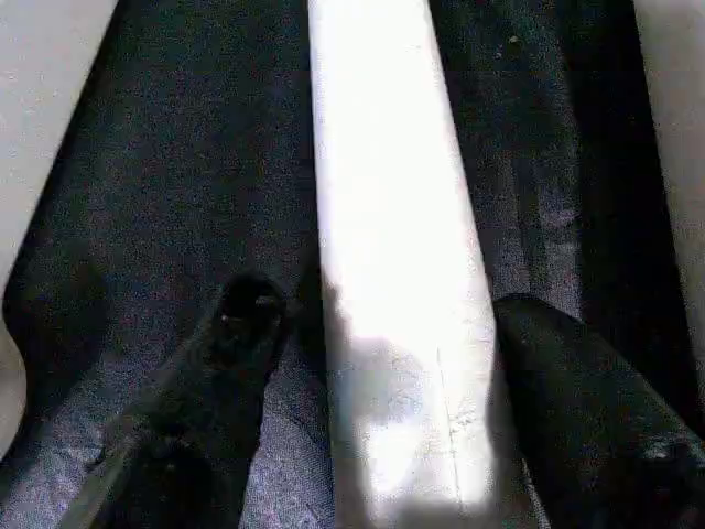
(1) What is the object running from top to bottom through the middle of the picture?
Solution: A long white bar
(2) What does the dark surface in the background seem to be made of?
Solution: It seems to be made of woven fabric.
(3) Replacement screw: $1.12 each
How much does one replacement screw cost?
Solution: One replacement screw costs $1.12.
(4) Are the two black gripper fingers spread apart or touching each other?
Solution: They are spread apart.
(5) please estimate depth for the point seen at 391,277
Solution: 95 mm
